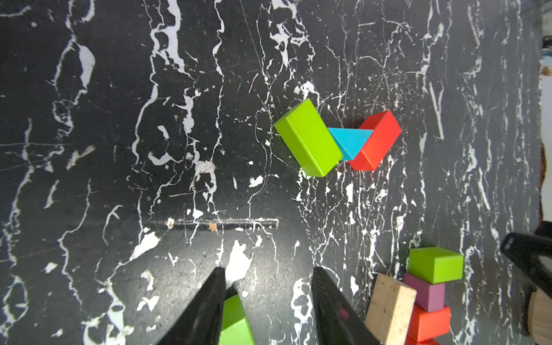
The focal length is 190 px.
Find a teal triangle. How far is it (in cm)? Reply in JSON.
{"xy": [349, 138], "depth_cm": 18.0}
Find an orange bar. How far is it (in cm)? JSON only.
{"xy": [430, 325], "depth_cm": 22.0}
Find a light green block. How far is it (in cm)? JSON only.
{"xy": [234, 329], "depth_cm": 14.1}
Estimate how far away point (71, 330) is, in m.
0.131
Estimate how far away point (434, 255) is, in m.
0.232
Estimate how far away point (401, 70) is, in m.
0.248
